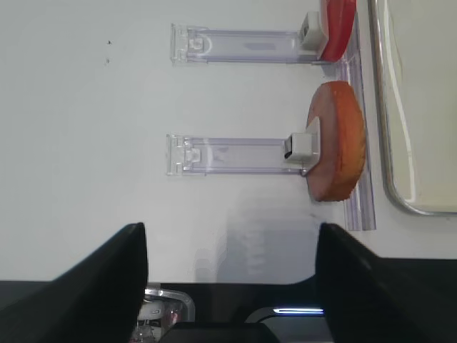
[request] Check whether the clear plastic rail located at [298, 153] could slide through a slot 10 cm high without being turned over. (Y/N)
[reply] Y.
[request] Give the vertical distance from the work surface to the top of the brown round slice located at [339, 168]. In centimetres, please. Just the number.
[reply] 9.9
